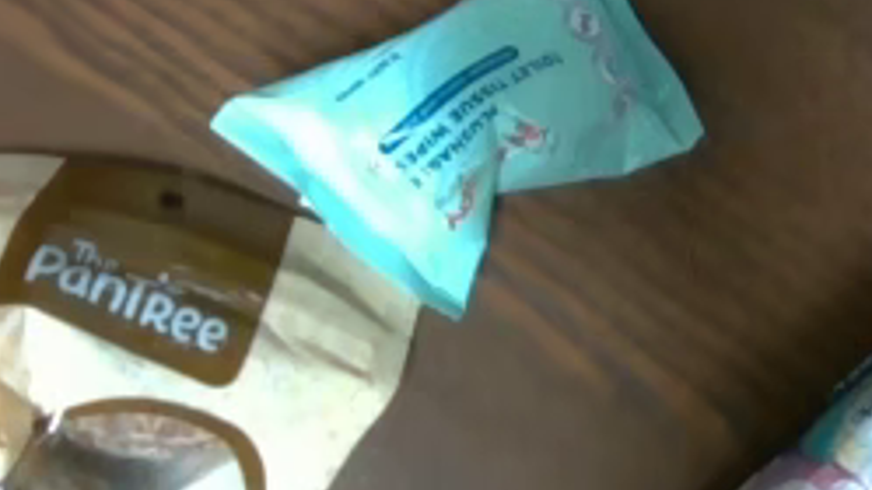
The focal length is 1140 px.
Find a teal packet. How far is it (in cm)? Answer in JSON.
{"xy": [516, 99], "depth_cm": 32.6}
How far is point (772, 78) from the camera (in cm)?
38.4
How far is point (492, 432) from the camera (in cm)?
36.5
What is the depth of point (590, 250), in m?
0.372
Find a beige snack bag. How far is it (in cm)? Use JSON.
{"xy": [159, 334], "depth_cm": 31.0}
